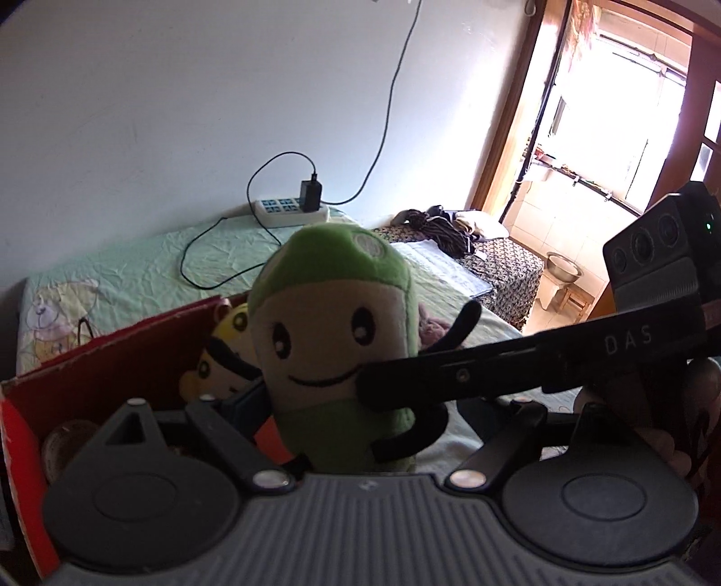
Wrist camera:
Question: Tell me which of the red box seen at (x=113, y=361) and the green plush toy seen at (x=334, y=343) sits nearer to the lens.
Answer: the green plush toy

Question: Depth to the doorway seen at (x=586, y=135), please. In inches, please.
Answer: 73.9 in

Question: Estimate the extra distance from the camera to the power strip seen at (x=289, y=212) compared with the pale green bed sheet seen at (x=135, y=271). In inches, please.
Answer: 9.4 in

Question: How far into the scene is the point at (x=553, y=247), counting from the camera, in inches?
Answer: 97.6 in

